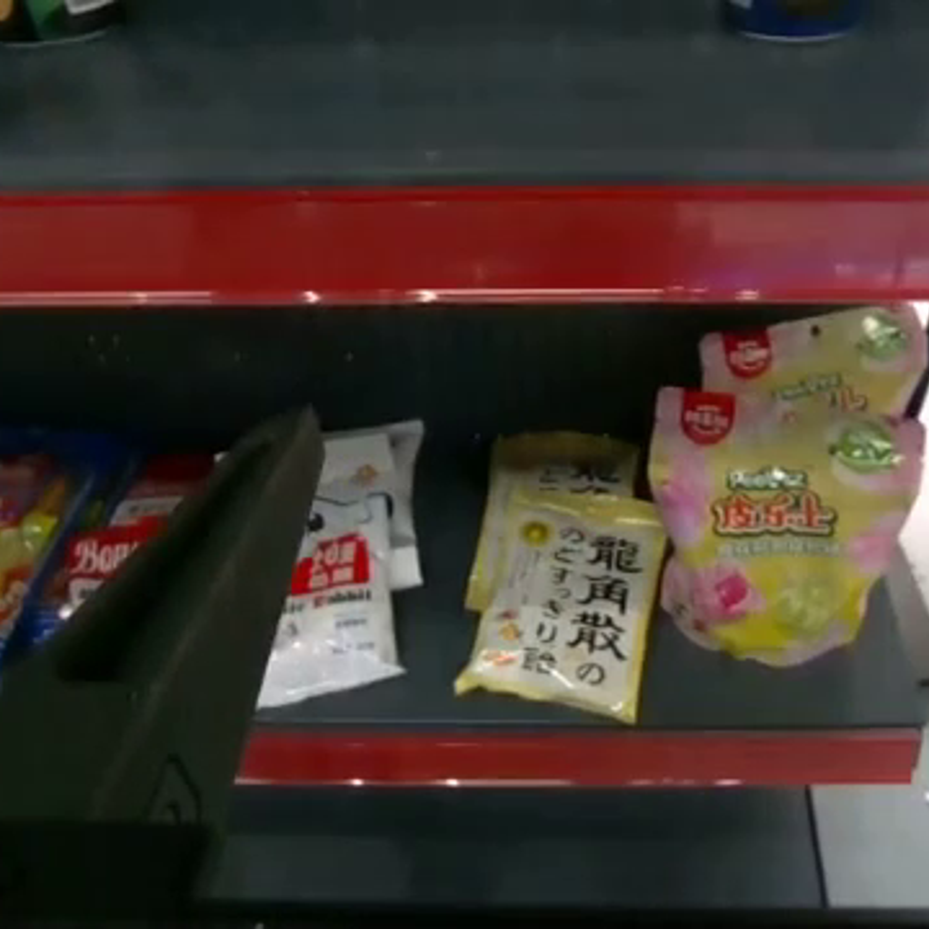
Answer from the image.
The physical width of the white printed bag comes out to 118 mm.
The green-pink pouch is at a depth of 567 mm.
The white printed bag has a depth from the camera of 648 mm.
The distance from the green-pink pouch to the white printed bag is 177 mm.
